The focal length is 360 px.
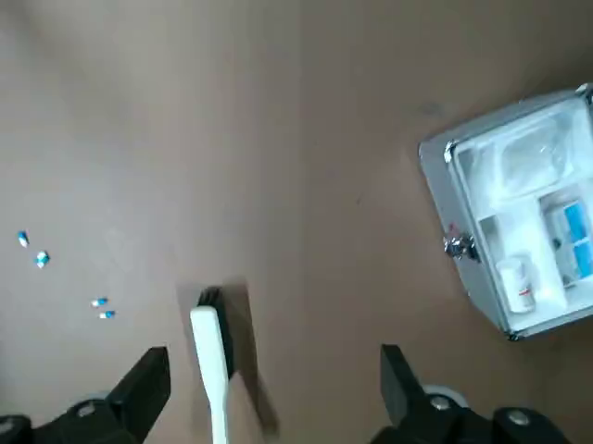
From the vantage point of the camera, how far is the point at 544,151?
38.7 cm

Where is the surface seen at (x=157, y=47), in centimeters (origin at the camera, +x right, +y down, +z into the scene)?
(-19.0, -23.8, 48.0)

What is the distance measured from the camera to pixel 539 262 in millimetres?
421

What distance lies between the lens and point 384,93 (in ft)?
1.578

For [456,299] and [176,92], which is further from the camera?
[456,299]

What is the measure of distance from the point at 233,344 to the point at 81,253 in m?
0.273

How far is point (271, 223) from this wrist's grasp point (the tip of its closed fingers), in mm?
373

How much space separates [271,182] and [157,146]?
171mm

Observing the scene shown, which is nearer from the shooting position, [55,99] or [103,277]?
[55,99]

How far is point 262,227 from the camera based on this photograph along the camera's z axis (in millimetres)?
525

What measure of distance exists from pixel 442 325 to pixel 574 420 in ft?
0.888

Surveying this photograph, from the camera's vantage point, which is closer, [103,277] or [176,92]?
[176,92]

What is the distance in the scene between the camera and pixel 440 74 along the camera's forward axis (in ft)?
1.552

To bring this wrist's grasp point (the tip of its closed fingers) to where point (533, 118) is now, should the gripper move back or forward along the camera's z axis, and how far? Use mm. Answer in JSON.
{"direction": "forward", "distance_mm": 214}

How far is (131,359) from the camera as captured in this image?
1.897 ft

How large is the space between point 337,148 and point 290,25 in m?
0.172

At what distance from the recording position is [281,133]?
1.629ft

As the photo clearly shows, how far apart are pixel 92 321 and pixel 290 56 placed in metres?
0.503

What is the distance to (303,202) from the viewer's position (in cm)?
51.5

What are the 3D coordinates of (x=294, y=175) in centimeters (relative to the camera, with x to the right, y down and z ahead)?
(-0.5, -6.8, 50.8)

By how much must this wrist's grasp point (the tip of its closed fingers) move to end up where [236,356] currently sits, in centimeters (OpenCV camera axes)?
(-8.8, 15.8, 41.4)

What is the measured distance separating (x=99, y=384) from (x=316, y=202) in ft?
1.541

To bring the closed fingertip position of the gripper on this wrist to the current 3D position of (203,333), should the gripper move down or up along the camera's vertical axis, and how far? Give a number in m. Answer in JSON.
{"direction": "down", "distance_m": 0.101}

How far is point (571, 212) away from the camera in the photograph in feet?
1.357

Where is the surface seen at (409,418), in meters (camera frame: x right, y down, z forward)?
(0.028, 0.050, 0.091)

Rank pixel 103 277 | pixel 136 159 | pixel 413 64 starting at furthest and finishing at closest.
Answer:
pixel 103 277 → pixel 136 159 → pixel 413 64

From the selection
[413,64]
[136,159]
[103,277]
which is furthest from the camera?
[103,277]
